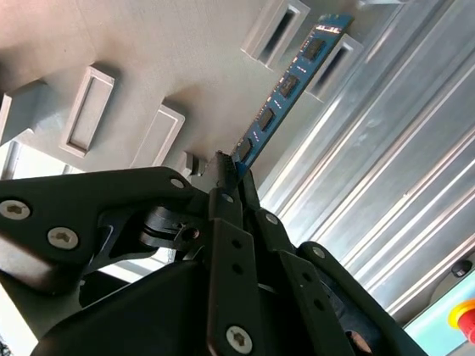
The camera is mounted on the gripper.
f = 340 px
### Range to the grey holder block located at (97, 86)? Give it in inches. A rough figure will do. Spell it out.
Eight inches.

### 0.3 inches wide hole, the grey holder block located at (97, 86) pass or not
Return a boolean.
False

